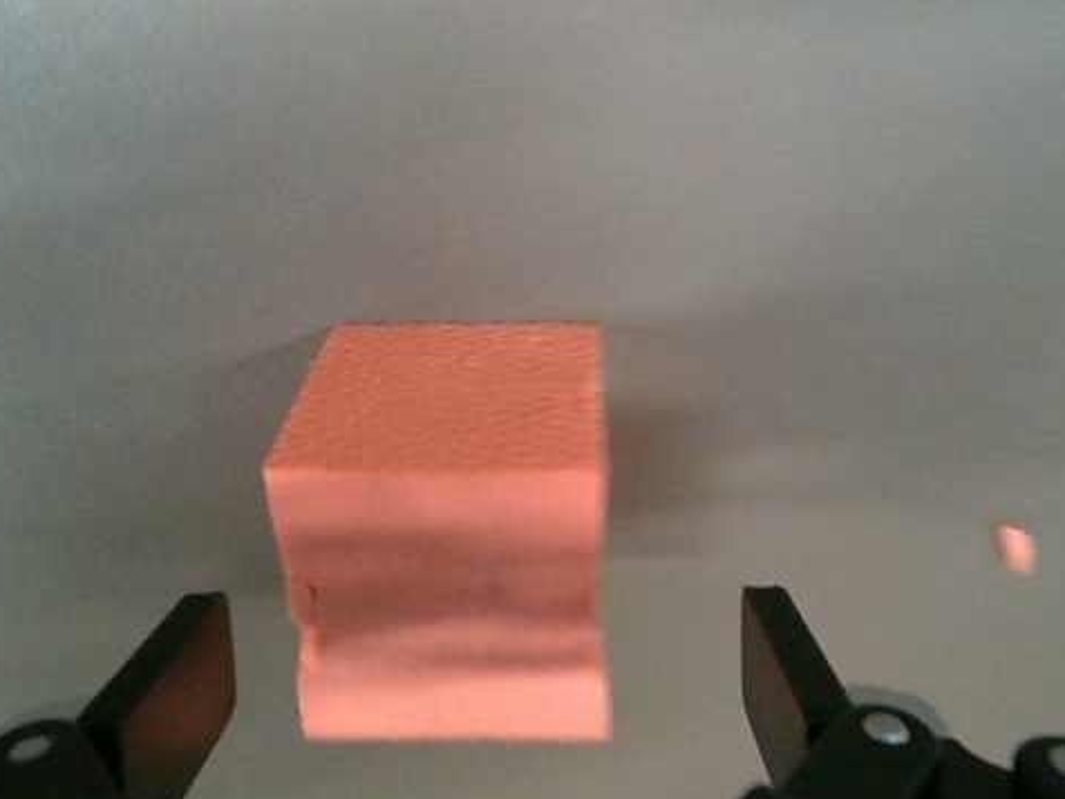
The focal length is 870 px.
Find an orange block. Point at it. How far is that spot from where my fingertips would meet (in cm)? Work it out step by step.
Where the fingertips would meet: at (490, 603), depth: about 16.4 cm
Orange block: at (435, 473), depth: about 13.8 cm
Forward = object depth - fingertip depth = 13.8 - 16.4 = -2.6 cm
Right of the fingertips: about -0.7 cm
Down from the fingertips: about -3.0 cm
Total distance = sqrt(forward^2 + right^2 + down^2) = sqrt((-2.6)^2 + (-0.7)^2 + (-3.0)^2) = 4.0 cm
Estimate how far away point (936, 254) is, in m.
0.19
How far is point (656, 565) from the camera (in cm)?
22.0
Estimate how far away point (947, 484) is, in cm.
21.0
